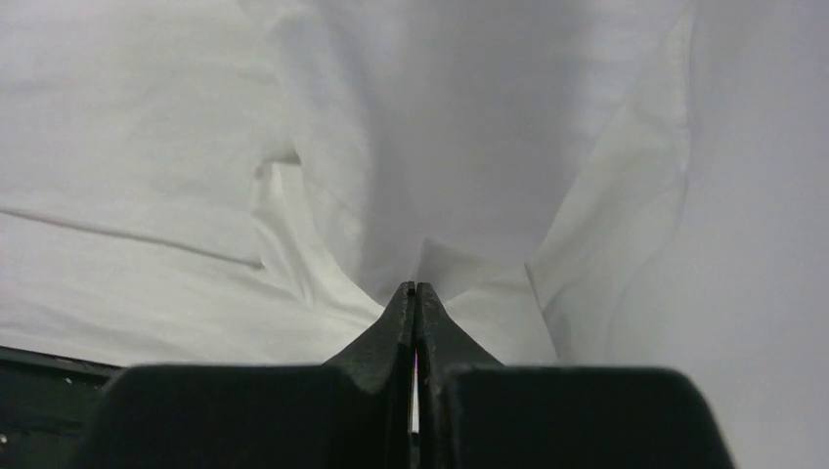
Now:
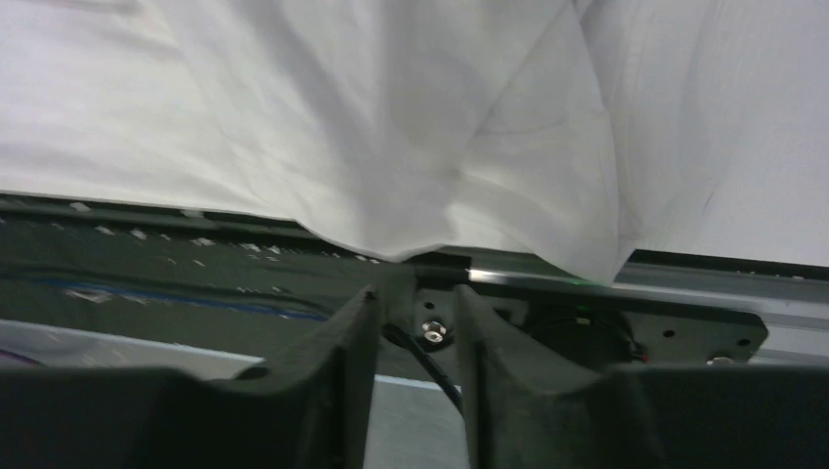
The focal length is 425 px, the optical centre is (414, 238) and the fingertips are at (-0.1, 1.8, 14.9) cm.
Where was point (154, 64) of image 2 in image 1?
[261, 296]
